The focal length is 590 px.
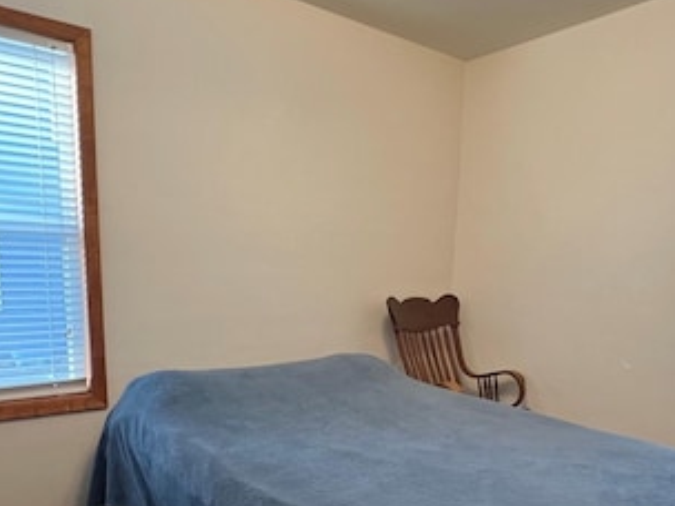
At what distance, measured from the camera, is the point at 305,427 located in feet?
7.05

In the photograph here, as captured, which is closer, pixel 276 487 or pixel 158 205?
pixel 276 487

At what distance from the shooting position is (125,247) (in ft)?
8.47

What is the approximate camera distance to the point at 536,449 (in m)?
1.85

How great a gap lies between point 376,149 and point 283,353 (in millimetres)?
1242

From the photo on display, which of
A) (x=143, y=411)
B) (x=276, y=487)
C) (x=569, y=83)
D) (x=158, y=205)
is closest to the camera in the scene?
(x=276, y=487)

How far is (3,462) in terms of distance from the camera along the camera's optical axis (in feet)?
7.48

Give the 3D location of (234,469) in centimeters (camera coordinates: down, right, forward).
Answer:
(65, -31, 169)

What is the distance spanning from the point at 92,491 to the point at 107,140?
4.83ft

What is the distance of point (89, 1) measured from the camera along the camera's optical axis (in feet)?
8.38

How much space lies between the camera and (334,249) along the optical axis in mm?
3234

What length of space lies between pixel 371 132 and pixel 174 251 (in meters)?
1.30

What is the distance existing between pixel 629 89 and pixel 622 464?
1962 mm

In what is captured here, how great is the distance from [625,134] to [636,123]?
7 cm

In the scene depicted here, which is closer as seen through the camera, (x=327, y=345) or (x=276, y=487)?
(x=276, y=487)

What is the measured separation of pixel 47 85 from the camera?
2.49 m

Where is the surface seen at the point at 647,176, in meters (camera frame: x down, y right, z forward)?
(-0.34, 1.48, 2.83)

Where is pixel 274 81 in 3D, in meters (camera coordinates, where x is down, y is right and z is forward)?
(-0.78, -0.29, 3.02)

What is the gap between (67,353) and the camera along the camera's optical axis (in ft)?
8.16

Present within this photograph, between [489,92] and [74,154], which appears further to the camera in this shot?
[489,92]

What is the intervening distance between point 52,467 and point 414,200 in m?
2.34

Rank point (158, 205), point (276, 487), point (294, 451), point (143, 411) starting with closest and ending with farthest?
point (276, 487)
point (294, 451)
point (143, 411)
point (158, 205)

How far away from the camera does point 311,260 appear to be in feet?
10.3
